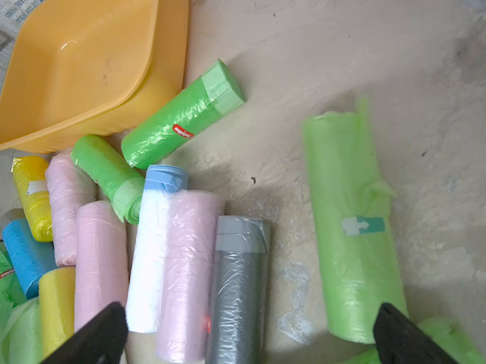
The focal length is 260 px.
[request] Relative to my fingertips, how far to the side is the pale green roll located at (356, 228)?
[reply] Close to 66 mm to the right.
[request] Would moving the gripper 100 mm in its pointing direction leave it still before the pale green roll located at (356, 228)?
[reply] No.
